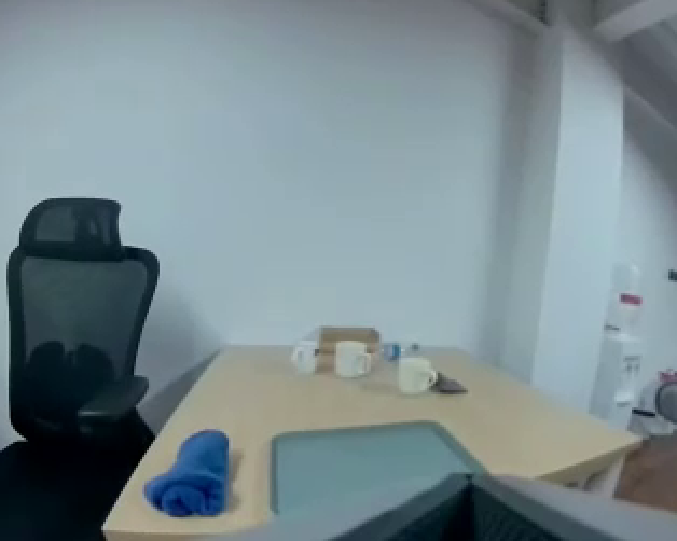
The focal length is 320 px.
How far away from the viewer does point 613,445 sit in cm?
47.4

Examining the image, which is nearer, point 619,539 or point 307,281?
point 619,539

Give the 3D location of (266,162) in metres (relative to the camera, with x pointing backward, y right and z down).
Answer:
(-1.273, -0.281, -0.406)

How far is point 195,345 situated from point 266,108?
0.919 metres

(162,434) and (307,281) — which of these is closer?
(162,434)

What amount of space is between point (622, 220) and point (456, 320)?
1.464 metres

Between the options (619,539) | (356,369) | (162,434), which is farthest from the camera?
(356,369)

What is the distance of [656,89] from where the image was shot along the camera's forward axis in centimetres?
175.1

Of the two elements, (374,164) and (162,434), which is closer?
(162,434)

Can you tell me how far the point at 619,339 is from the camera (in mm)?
1303

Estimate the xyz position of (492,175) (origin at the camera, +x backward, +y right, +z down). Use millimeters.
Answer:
(-1430, 713, -483)

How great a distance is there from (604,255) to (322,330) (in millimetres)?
1435

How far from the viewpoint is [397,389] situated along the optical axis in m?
0.880

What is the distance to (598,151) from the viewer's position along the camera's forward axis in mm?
1305

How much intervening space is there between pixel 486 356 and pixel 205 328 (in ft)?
4.064

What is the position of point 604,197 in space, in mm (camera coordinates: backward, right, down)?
(-1299, 1330, -439)

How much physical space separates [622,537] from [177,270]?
53.16 inches

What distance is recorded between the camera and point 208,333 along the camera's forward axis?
48.51 inches

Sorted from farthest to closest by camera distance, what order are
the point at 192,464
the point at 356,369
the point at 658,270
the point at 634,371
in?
the point at 658,270
the point at 634,371
the point at 356,369
the point at 192,464

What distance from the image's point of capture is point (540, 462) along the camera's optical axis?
1.501ft

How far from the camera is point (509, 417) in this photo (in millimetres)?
676

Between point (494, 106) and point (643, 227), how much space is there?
1.492 meters

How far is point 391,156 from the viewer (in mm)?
1352
